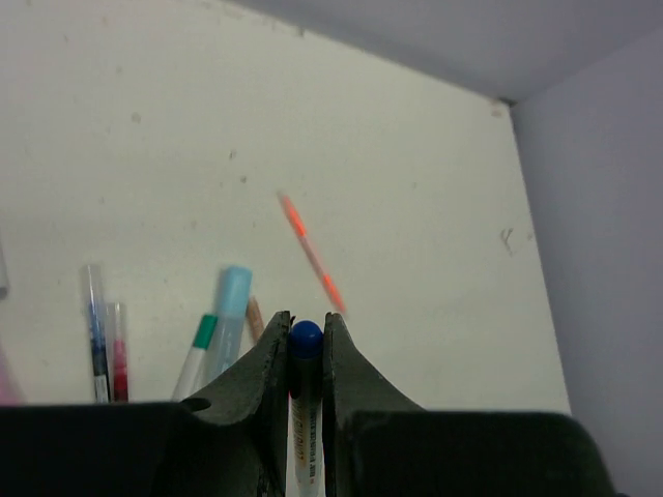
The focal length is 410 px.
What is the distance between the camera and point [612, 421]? about 64.9 cm
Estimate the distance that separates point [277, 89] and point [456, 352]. about 39.4 cm
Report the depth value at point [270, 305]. about 39.4 cm
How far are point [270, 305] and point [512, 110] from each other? about 67.1 cm
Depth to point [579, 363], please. about 69.0 cm
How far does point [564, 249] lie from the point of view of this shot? about 71.7 cm
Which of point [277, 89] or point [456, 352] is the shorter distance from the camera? point [277, 89]
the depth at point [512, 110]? about 80.1 cm
